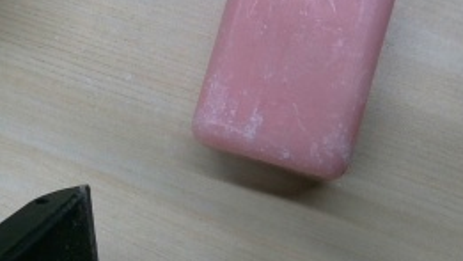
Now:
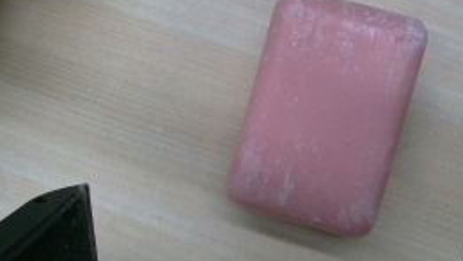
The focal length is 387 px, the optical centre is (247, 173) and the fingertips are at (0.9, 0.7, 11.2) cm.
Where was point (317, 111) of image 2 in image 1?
[287, 39]
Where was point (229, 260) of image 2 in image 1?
[200, 212]
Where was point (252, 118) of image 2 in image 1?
[219, 48]
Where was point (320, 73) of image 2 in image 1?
[289, 0]
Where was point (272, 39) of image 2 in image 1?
out of view
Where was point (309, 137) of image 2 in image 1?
[279, 67]
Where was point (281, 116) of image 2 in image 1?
[249, 45]
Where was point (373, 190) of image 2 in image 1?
[347, 122]
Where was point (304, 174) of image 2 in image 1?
[273, 106]
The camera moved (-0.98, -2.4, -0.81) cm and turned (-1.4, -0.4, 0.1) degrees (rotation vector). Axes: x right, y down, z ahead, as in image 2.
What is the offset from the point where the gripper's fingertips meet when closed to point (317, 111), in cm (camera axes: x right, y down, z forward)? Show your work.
Match in image 1: (287, 39)
Lens distortion: small
Without the rotation = (287, 39) rotated by (1.4, 0.4, -0.1) degrees = (290, 28)
Disparity in y = 28 - 111 = -83 px
Pixels from centre = 28 - 173 = -145 px
Depth = (focal length × move down - pixels from centre × move ahead) / disparity = (387 × (-2.4) - (-145) × (-0.81)) / (-83) = (-928.8 - 117.45) / (-83) = -1046.25 / (-83) = 12.6 cm
Right of the camera = (x - centre x) × depth / focal length = (317 - 247) × 12.6 / 387 = 2.3 cm
Down from the camera = (y - centre y) × depth / focal length = (111 - 173) × 12.6 / 387 = -2.0 cm
From the fingertips = (right, down, depth) - fingertips = (2.3, -2.0, 12.6) - (0.9, 0.7, 11.2) = (1.4, -2.7, 1.4) cm
If I closed now, would that point be between the fingertips? no
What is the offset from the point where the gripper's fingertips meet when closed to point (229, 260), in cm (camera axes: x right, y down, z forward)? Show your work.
Match in image 1: (200, 212)
Lens distortion: small
Without the rotation = (200, 212) rotated by (1.4, 0.4, -0.1) degrees = (203, 203)
Disparity in y = 203 - 260 = -57 px
Pixels from centre = 203 - 173 = 30 px
Depth = (focal length × move down - pixels from centre × move ahead) / disparity = (387 × (-2.4) - 30 × (-0.81)) / (-57) = (-928.8 - (-24.3)) / (-57) = -904.5 / (-57) = 15.9 cm
Right of the camera = (x - centre x) × depth / focal length = (229 - 247) × 15.9 / 387 = -0.7 cm
Down from the camera = (y - centre y) × depth / focal length = (260 - 173) × 15.9 / 387 = 3.6 cm
From the fingertips = (right, down, depth) - fingertips = (-0.7, 3.6, 15.9) - (0.9, 0.7, 11.2) = (-1.6, 2.9, 4.7) cm
If I closed now, would that point be between the fingertips? no
